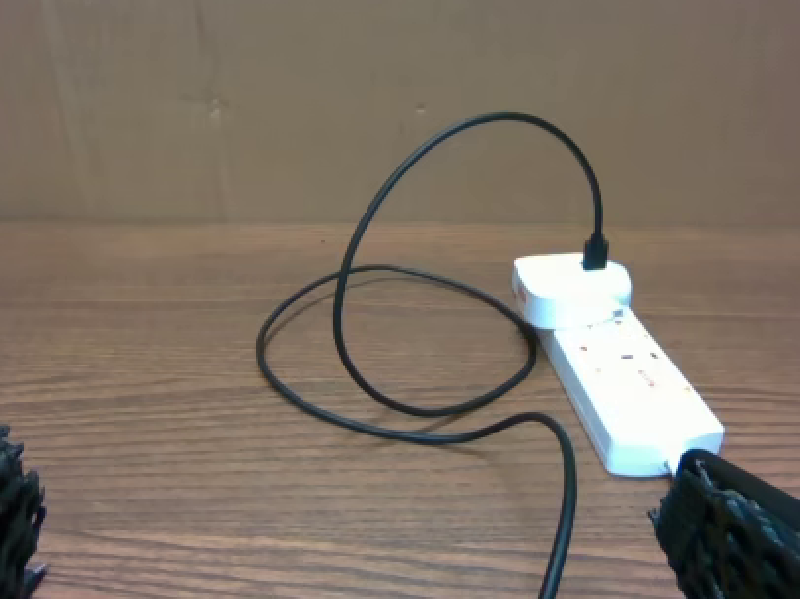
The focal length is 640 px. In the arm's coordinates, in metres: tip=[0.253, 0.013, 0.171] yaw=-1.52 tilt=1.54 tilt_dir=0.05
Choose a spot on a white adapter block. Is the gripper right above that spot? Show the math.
White adapter block: pixel (649, 420)
Spot straight below the gripper: below the image
Gap right in the image ≈ 0.146 m
Gap up in the image ≈ 0.187 m
Image right, in the arm's axes = (cos(yaw), sin(yaw)) = (cos(-1.52), sin(-1.52)) = (0.051, -0.999)
Image up, in the arm's axes = (-sin(yaw), cos(yaw)) = (0.999, 0.051)
Move = gap right × image right + gap up × image up = 0.146 × (0.051, -0.999) + 0.187 × (0.999, 0.051) = (0.194, -0.136) m
New position = tip + move = (0.253, 0.013) + (0.194, -0.136) = (0.447, -0.123) m
Distance to move = √(0.194² + (-0.136)²) = 0.237 m
Lined up (within 0.02 m)? 0.237 ≥ 0.02, so no
